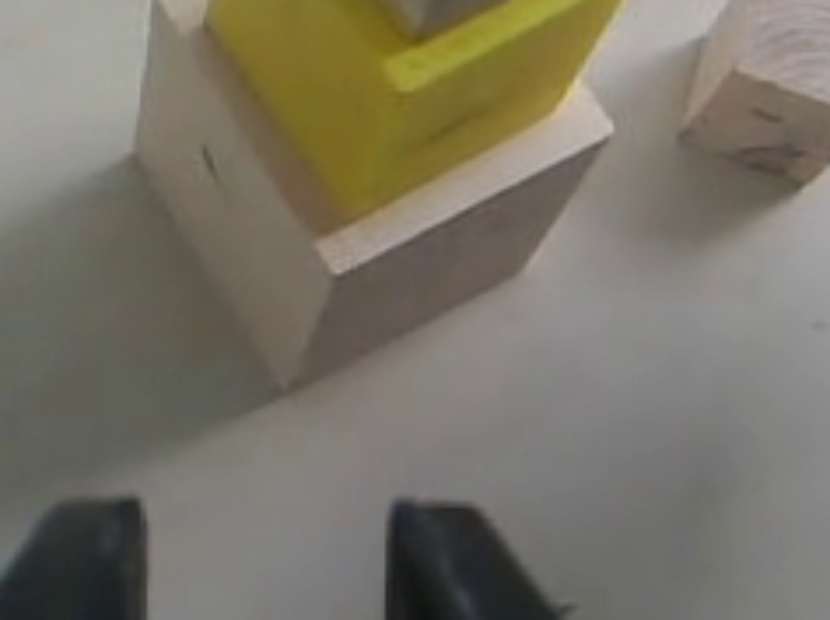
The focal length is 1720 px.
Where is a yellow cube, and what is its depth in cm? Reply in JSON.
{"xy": [379, 106], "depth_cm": 33.6}
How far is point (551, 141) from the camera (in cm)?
39.2
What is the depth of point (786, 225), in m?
0.484
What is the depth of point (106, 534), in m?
0.109
